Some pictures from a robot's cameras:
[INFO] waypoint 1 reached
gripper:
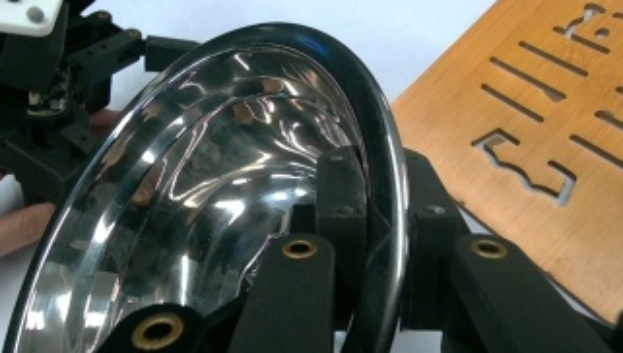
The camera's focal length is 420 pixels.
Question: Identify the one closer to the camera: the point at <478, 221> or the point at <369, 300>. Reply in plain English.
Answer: Closer: the point at <369, 300>

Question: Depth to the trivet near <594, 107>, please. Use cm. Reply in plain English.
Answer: It's about 17.4 cm away.

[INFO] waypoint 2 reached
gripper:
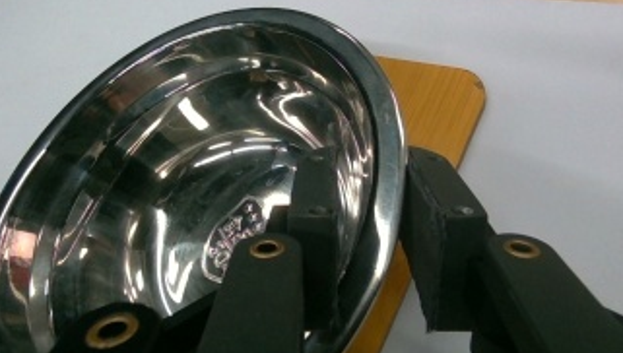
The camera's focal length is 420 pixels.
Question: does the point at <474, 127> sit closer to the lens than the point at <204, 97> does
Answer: yes

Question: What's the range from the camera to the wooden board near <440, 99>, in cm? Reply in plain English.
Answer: Depth: 15.5 cm.

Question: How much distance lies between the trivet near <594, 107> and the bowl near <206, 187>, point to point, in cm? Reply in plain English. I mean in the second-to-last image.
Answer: Around 17.0 cm.

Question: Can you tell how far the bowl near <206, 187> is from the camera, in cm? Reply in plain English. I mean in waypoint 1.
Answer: 18.0 cm from the camera.

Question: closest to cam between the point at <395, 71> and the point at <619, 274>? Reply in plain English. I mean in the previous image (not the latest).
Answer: Pretty sure it's the point at <619, 274>.

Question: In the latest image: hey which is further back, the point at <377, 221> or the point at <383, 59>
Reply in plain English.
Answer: That would be the point at <383, 59>.

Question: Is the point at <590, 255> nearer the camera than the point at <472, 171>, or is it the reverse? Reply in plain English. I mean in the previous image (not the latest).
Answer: The point at <590, 255>, I think.

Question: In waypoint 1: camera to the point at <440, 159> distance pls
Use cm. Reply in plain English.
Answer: It's about 19.4 cm away.

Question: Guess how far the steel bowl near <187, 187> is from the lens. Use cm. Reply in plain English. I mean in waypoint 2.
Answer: Its depth is about 17.4 cm.

